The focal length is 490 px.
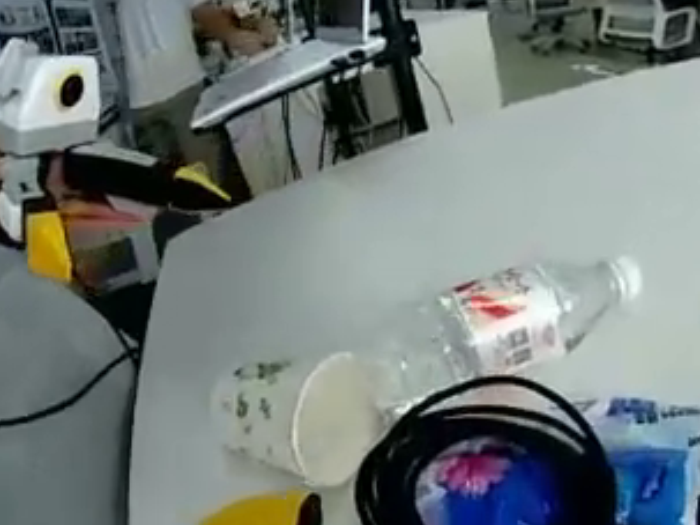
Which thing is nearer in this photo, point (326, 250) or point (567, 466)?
point (567, 466)

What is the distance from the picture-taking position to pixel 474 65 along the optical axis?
196.4 cm

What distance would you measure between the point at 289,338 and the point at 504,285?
18.7cm

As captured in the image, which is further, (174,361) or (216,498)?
(174,361)

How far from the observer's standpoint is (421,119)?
0.805 metres

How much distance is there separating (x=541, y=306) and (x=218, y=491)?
229mm

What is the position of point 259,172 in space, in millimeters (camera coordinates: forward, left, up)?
(2101, 408, 387)

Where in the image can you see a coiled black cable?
[483, 482]

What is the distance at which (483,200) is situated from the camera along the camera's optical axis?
18.17 inches

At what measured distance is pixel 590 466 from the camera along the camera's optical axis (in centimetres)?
18.0

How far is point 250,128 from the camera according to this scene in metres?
2.006

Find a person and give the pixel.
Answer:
(174, 10)

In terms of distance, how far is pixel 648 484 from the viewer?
0.526ft

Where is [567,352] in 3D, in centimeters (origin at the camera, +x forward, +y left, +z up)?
(26.6, -12.8, -5.4)

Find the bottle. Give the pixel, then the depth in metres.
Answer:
(495, 320), 0.248 metres

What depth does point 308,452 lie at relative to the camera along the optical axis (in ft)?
0.751

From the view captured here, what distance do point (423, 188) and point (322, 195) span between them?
0.449 ft

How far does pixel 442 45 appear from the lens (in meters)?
1.887

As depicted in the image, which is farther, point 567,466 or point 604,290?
point 604,290

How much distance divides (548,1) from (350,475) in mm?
5031
